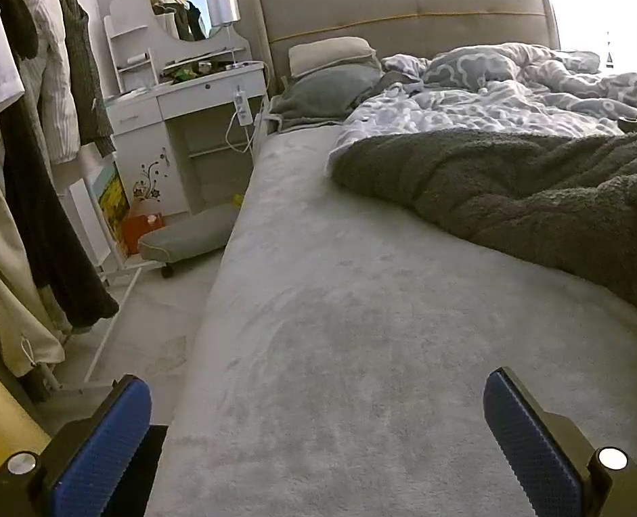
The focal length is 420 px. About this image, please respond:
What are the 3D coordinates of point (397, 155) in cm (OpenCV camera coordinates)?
(11.1, -14.3, 56.2)

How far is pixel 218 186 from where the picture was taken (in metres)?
2.016

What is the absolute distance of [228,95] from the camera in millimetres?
1657

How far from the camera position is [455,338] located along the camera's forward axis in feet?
1.134

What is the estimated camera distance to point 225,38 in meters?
1.771

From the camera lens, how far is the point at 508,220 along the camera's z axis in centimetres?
43.4

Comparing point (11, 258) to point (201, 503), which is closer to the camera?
point (201, 503)

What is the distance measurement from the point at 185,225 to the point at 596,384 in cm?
157.9

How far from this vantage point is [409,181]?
0.551 metres

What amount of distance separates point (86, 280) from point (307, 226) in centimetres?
48.4

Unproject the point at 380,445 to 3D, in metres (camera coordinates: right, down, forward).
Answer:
(0.043, 0.130, 0.266)

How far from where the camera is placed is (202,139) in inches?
74.72

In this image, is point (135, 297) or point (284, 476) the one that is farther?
point (135, 297)

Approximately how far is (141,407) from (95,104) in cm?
123.5

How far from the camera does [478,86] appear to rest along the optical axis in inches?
54.60

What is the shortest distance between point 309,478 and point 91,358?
42.15 inches

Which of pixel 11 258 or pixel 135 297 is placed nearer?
pixel 11 258

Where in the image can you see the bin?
[127,496]
